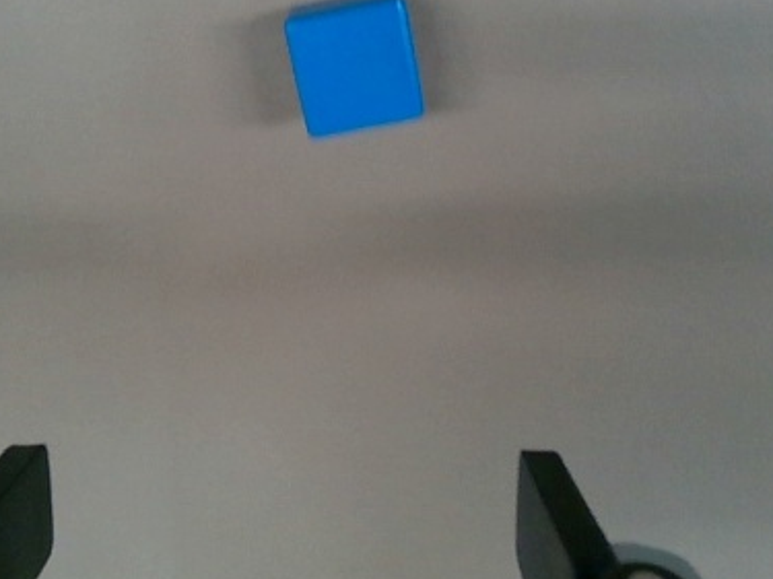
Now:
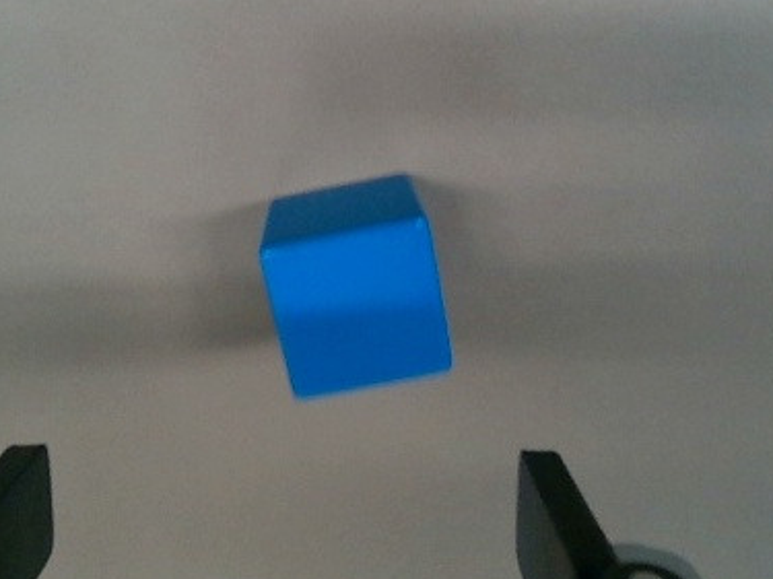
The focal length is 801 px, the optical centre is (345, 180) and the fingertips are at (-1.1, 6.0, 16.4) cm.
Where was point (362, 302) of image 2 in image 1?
[358, 62]
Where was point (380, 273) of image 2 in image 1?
[371, 41]
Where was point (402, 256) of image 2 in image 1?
[386, 28]
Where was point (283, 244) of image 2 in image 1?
[301, 19]
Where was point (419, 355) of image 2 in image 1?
[399, 103]
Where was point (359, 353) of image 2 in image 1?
[357, 101]
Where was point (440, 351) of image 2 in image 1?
[414, 101]
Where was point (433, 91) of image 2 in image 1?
out of view
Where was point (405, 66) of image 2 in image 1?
out of view
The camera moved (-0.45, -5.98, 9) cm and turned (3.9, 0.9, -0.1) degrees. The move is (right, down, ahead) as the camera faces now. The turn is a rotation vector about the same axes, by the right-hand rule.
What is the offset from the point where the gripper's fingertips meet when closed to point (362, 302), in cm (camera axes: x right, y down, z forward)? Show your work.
Match in image 1: (358, 62)
Lens distortion: small
Without the rotation = (358, 62) rotated by (-3.9, -0.9, 0.1) degrees = (346, 117)
Parallax in y = 117 - 302 = -185 px
Pixels from centre = 117 - 180 = -63 px
Depth = (focal length * move down - pixels from centre * move ahead) / parallax = (801 * (-5.98) - (-63) * 9) / (-185) = (-4789.98 - (-567)) / (-185) = -4222.98 / (-185) = 22.8 cm
Right of the camera = (x - centre x) * depth / focal length = (362 - 345) * 22.8 / 801 = 0.5 cm
Down from the camera = (y - centre y) * depth / focal length = (302 - 180) * 22.8 / 801 = 3.5 cm
Offset = (right, down, depth) - fingertips = (0.5, 3.5, 22.8) - (-1.1, 6.0, 16.4) = (1.6, -2.5, 6.4) cm
If I closed now, would that point be between the fingertips? no
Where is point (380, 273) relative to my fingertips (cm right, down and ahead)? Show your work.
Match in image 1: (371, 41)
Lens distortion: small
Without the rotation = (371, 41) rotated by (-3.9, -0.9, 0.1) degrees = (358, 97)
Parallax in y = 97 - 273 = -176 px
Pixels from centre = 97 - 180 = -83 px
Depth = (focal length * move down - pixels from centre * move ahead) / parallax = (801 * (-5.98) - (-83) * 9) / (-176) = (-4789.98 - (-747)) / (-176) = -4042.98 / (-176) = 23.0 cm
Right of the camera = (x - centre x) * depth / focal length = (380 - 345) * 23.0 / 801 = 1.0 cm
Down from the camera = (y - centre y) * depth / focal length = (273 - 180) * 23.0 / 801 = 2.7 cm
Offset = (right, down, depth) - fingertips = (1.0, 2.7, 23.0) - (-1.1, 6.0, 16.4) = (2.1, -3.3, 6.6) cm
If I closed now, would that point be between the fingertips? no
